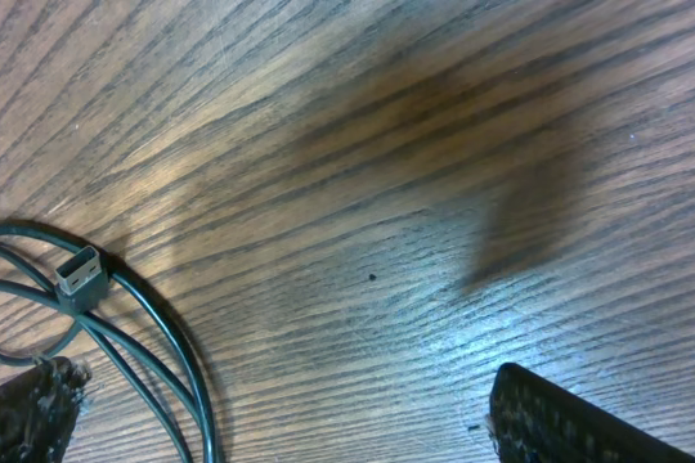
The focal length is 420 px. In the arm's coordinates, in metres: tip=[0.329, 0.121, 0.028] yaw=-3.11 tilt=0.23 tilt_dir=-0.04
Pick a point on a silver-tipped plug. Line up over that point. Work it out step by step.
Silver-tipped plug: pixel (76, 273)
Where the gripper would land: (319, 296)
Error right in the image ≈ -0.081 m
Error up in the image ≈ 0.001 m
Image right, in the arm's axes = (cos(yaw), sin(yaw)) = (cos(-3.11), sin(-3.11)) = (-1.000, -0.032)
Image up, in the arm's axes = (-sin(yaw), cos(yaw)) = (0.032, -1.000)
Move = error right · image right + error up · image up = -0.081 · (-1.000, -0.032) + 0.001 · (0.032, -1.000) = (0.081, 0.002) m
Goal = tip + move = (0.329, 0.121) + (0.081, 0.002) = (0.410, 0.123) m
Distance to move = √(0.081² + 0.002²) = 0.081 m
Lined up before moving (within 0.02 m)? 0.081 ≥ 0.02, so no
